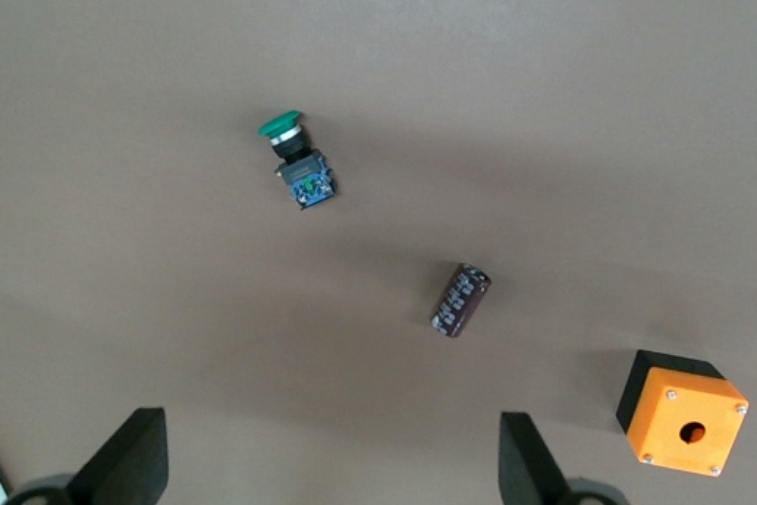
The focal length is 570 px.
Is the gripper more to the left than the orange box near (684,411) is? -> Yes.
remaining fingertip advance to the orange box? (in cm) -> 29.2cm.
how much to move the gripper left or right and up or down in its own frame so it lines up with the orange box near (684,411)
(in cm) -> 27.2cm to the right, 13.6cm down.
